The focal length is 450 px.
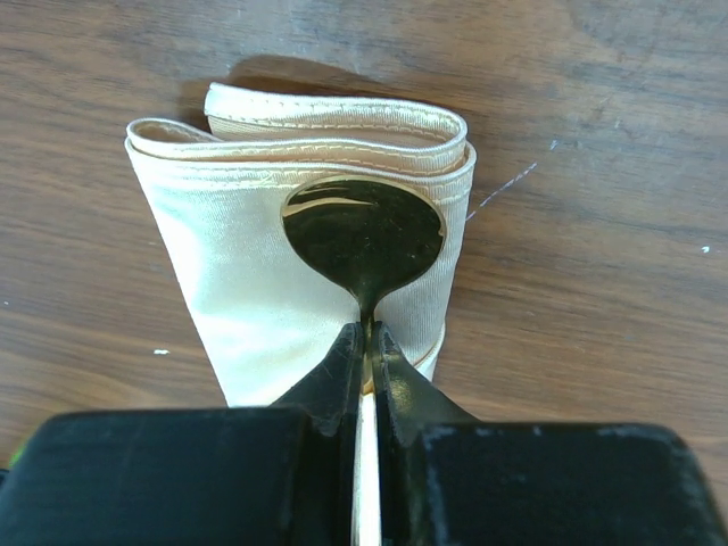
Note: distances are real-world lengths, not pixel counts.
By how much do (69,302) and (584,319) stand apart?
20.5 cm

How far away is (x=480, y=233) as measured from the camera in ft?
0.423

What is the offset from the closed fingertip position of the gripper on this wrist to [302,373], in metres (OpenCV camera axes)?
(-0.026, 0.018, 0.020)

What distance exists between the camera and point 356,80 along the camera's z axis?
10.7cm

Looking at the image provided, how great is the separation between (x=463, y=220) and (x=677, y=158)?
5.2 cm

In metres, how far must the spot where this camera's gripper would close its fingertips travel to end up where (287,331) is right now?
0.028

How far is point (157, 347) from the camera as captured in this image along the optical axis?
0.202 metres

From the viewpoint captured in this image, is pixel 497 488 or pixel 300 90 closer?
pixel 497 488

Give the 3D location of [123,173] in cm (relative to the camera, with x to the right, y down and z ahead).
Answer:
(-7.8, -3.3, 13.9)

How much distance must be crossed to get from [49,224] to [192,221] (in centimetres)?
8.2

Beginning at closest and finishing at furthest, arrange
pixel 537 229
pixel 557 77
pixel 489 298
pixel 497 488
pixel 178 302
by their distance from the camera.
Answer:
1. pixel 497 488
2. pixel 557 77
3. pixel 537 229
4. pixel 489 298
5. pixel 178 302

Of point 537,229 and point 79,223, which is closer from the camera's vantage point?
point 537,229

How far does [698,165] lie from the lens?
0.342ft

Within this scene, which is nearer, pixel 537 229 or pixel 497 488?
pixel 497 488

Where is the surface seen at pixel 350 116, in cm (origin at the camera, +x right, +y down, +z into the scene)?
(-0.5, -3.9, 10.7)

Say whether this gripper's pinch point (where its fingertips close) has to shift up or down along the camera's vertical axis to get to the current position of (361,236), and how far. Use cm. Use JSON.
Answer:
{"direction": "up", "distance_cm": 2.9}

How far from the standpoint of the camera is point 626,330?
0.467 feet

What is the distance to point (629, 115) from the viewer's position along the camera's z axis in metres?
0.100

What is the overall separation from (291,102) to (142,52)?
0.139ft

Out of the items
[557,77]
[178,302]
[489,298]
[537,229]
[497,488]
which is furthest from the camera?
[178,302]

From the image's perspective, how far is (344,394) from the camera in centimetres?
8.8

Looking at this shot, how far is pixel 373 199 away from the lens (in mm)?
108

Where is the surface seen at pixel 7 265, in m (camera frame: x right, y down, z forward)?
(-0.151, -0.006, 0.183)

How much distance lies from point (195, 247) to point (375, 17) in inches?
2.98

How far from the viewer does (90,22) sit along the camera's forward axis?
0.109 metres

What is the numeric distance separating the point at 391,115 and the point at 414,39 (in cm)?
1.7

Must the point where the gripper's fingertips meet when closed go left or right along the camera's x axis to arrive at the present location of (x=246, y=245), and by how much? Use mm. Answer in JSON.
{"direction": "left", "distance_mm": 34}
